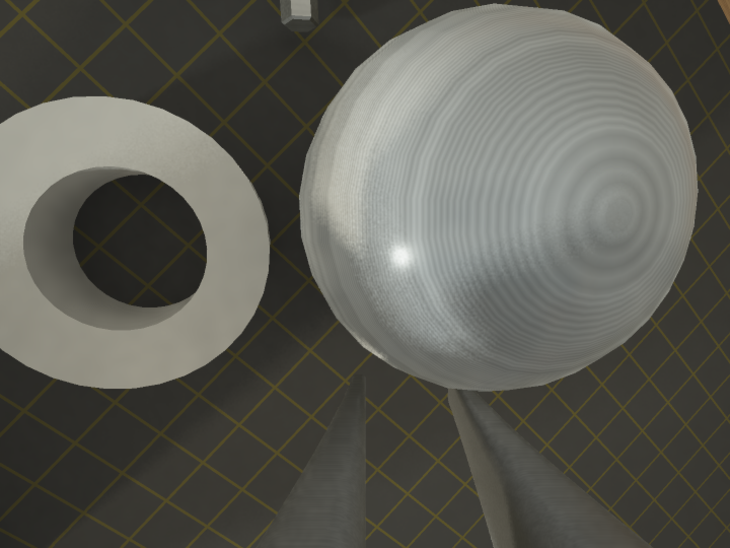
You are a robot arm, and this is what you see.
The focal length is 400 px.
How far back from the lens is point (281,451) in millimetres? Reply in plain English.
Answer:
The distance between the lens and point (281,451) is 111 millimeters.
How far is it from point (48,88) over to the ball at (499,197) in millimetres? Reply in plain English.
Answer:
The 3D distance between point (48,88) and the ball at (499,197) comes to 99 millimeters.
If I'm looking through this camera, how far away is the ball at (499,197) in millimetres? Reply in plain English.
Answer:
Judging by eye, the ball at (499,197) is 44 millimeters from the camera.
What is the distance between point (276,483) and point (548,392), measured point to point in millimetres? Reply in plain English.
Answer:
The vector from point (276,483) to point (548,392) has a length of 89 millimeters.
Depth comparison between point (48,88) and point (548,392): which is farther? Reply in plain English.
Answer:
For point (48,88) versus point (548,392), the deeper object is point (548,392).
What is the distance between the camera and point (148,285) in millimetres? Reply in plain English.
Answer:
Point (148,285) lies at roughly 97 millimeters from the camera.
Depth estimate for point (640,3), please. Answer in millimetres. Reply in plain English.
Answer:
The z-distance from the camera to point (640,3) is 114 millimeters.
